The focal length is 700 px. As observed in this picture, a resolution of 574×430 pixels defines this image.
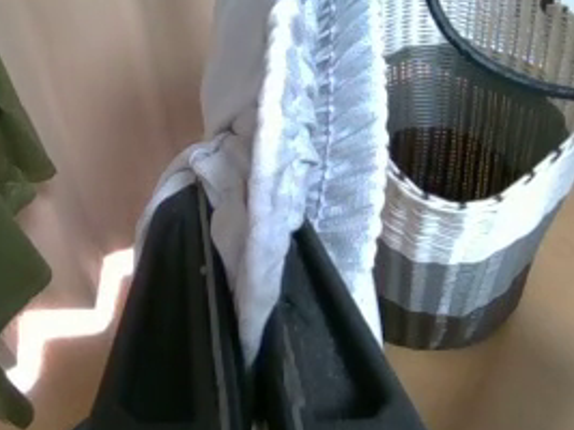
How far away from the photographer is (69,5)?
0.808m

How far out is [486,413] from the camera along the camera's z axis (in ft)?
3.655

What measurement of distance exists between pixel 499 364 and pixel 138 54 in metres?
0.738

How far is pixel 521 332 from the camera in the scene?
47.59 inches

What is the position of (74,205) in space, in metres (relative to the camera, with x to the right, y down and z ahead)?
(-0.305, -0.015, 0.974)

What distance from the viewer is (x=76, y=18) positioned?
82.4 cm

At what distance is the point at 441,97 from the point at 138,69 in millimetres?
489

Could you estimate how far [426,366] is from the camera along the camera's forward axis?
1160 millimetres

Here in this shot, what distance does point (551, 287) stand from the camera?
1.271 metres

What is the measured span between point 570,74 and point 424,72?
0.685ft

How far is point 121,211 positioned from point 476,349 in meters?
0.609

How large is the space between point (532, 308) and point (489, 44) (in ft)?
1.469

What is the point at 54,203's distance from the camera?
3.093 feet

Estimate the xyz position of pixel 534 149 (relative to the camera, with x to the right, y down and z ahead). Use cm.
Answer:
(35.5, -9.6, 109.8)

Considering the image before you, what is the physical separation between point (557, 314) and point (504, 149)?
0.991 feet

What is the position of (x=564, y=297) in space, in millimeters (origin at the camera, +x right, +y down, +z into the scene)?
(459, 140, 1260)

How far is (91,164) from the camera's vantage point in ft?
3.136

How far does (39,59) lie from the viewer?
812 mm
